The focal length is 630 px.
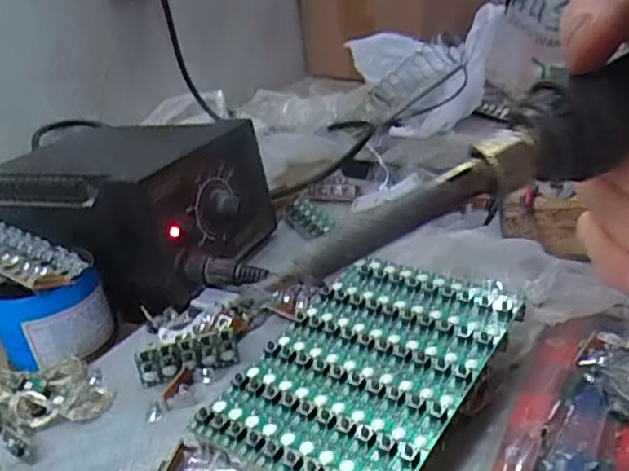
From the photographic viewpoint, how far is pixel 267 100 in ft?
2.517

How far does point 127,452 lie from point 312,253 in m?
0.178

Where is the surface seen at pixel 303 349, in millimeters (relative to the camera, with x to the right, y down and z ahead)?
(-5, 52, 285)

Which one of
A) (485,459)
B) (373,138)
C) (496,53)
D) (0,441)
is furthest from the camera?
(496,53)

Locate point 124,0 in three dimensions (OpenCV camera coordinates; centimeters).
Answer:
(-16.8, -20.9, 56.6)

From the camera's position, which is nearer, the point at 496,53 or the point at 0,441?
the point at 0,441

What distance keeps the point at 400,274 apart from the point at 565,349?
86 mm

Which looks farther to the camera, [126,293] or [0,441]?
[126,293]

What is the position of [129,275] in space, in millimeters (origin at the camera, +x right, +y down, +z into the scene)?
(-101, 22, 347)

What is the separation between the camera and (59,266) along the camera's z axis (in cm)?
33.1

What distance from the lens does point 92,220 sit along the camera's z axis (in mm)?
344

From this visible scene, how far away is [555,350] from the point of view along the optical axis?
29.1cm

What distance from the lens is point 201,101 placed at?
1.999ft

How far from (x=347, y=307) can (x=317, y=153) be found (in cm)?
23.1

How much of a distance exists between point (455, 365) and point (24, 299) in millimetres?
206

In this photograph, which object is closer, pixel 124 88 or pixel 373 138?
pixel 373 138

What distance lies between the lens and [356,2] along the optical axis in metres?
0.759

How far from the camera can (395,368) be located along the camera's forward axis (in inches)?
10.38

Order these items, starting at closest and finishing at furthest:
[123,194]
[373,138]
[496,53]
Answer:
[123,194]
[373,138]
[496,53]

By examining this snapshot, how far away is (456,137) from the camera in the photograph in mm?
568

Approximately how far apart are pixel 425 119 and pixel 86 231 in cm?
33.1

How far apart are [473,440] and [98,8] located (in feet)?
1.612

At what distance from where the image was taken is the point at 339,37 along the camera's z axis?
33.76 inches
